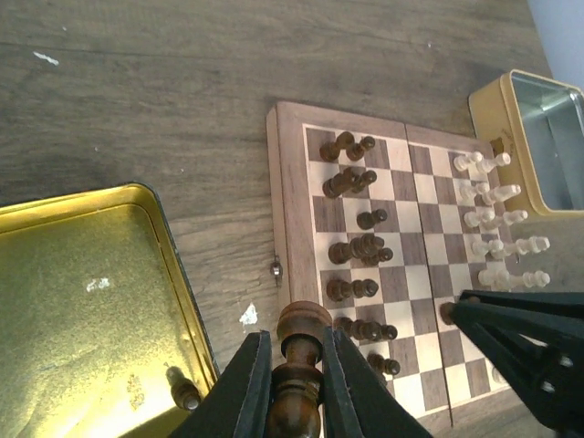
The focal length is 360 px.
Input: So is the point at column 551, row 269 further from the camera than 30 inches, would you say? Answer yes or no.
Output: No.
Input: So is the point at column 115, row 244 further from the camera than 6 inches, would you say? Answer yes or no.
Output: Yes.
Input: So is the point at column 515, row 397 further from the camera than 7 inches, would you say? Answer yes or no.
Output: Yes.
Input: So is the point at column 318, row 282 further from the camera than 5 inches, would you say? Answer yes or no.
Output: Yes.
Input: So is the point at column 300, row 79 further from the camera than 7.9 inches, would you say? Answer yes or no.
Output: Yes.
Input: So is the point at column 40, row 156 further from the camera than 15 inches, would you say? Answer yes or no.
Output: No.
